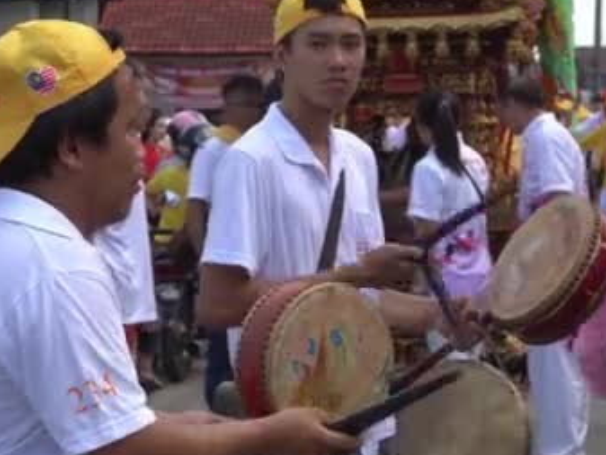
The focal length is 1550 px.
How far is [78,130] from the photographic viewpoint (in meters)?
2.41

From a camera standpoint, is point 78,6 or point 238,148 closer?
point 238,148

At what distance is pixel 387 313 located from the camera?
3961mm

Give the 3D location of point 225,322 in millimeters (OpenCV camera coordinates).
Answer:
(-187, 231, 3743)

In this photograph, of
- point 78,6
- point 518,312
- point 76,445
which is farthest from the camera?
point 78,6

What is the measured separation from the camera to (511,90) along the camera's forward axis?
7.57 metres

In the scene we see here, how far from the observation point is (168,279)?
11.1 m

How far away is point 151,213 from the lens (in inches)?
469

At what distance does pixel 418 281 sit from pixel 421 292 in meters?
1.21

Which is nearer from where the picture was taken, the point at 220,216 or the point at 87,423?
the point at 87,423

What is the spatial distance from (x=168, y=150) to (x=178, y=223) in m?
2.76

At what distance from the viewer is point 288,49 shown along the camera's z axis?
4.03 meters

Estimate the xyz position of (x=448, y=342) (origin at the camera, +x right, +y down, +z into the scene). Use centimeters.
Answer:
(34, 27, 361)

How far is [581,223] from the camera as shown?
3643 mm

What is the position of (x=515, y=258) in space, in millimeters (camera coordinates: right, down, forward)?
(518, 75, 3779)

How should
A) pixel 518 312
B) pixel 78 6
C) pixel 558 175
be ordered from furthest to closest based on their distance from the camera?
pixel 78 6, pixel 558 175, pixel 518 312

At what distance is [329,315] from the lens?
123 inches

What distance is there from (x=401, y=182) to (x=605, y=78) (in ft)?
185

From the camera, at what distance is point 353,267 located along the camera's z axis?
11.5 ft

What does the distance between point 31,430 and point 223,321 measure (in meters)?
1.39

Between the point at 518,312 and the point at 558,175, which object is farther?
the point at 558,175

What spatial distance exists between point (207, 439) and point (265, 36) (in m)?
34.0

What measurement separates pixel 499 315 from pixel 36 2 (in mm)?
29312
